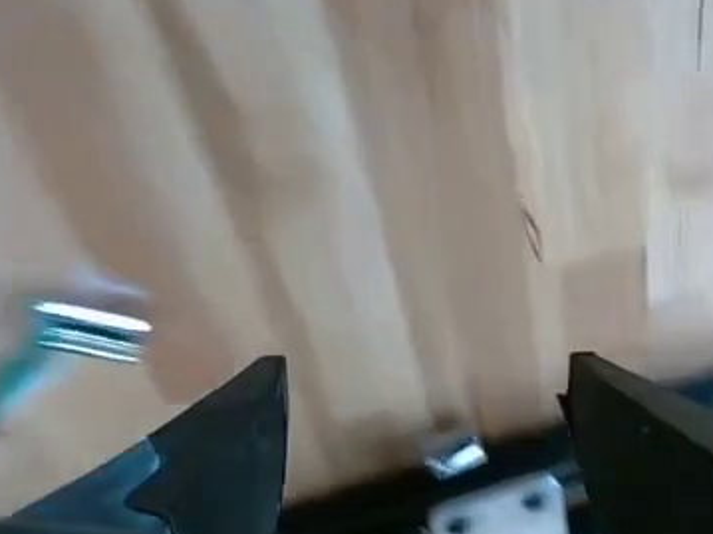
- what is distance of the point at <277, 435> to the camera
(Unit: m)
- 0.094 m
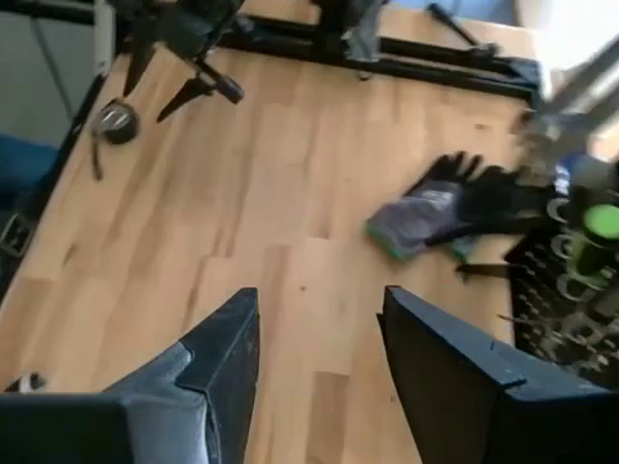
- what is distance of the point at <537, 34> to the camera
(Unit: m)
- 0.834 m
